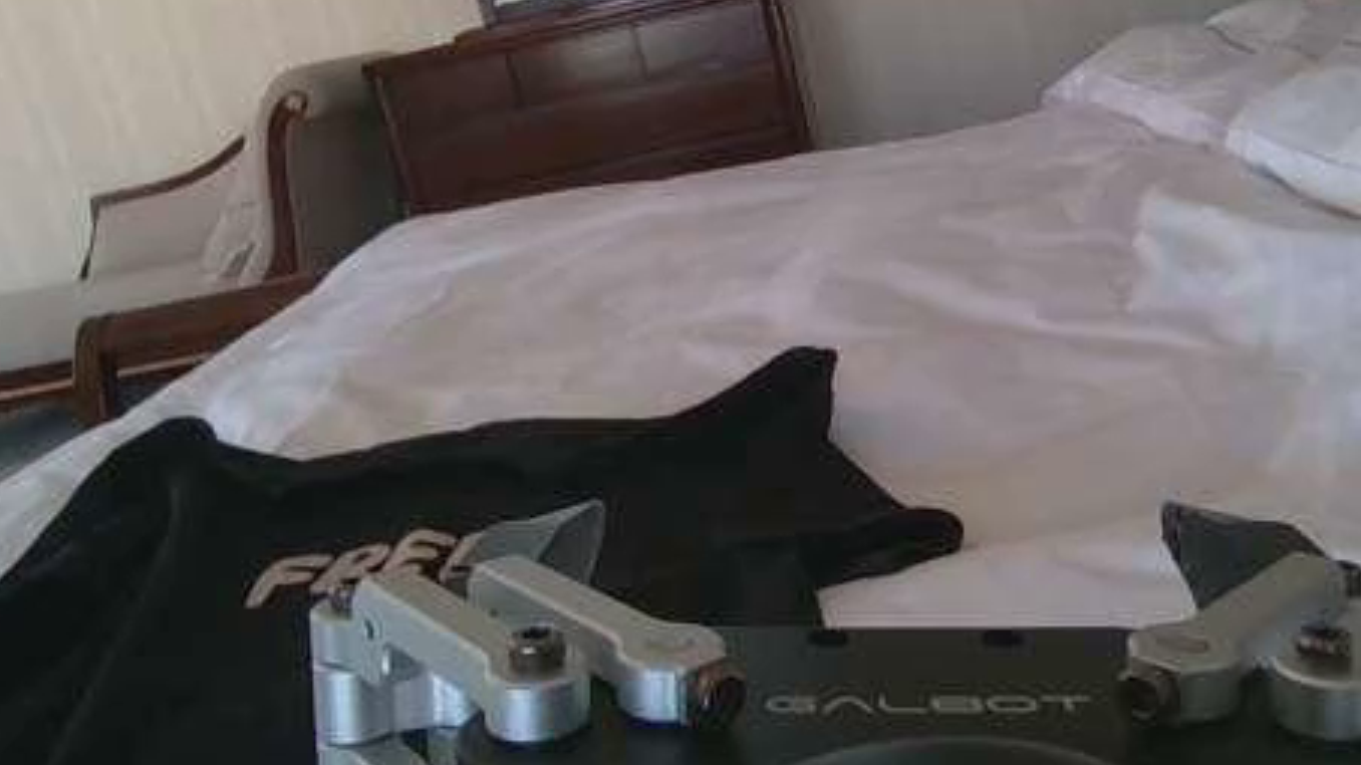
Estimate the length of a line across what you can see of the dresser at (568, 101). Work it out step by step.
Physical size ≈ 114.8 cm
Opposite edges: (389, 136), (794, 58)
Size in pixels = √((794 − 389)² + (136 − 58)²) = 412 px
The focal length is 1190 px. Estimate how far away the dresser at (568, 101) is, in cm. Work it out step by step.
Depth = focal length × physical size / size in pixels = 1190 × 114.8 / 412 = 331.6 cm
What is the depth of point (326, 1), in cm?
366.8
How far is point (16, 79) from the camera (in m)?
3.745
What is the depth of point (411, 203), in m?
3.325
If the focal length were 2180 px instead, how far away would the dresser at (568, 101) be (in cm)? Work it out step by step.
Depth = focal length × physical size / size in pixels = 2180 × 114.8 / 412 = 607.4 cm
